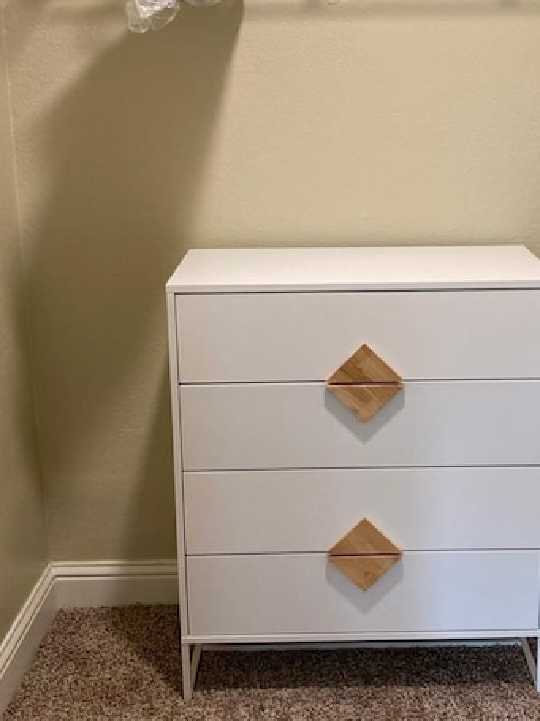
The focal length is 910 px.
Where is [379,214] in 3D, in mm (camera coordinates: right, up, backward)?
(242, 323, -1979)

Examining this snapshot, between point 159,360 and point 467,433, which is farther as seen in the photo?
point 159,360

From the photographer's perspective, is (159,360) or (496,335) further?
(159,360)

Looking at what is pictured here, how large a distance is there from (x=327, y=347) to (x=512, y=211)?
0.60 metres

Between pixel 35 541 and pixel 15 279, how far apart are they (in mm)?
605

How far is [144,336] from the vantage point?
2.10 metres

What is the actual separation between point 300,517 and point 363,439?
200 millimetres

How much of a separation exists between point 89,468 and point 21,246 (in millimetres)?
540

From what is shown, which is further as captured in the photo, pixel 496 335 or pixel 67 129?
pixel 67 129

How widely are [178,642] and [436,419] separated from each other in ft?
2.73

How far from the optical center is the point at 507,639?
1.99m

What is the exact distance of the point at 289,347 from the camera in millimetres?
1688

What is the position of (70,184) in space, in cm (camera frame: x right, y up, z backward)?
(-43, 39, -201)

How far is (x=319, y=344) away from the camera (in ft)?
5.52

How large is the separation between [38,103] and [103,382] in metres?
0.63

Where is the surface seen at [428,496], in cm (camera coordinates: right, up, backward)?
(31, -26, -176)

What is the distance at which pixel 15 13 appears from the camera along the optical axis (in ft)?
6.31

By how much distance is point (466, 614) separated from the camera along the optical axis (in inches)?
71.3

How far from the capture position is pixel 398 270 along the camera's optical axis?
174 centimetres

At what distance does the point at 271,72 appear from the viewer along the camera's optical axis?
1.91 meters

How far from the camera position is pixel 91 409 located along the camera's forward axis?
84.8 inches
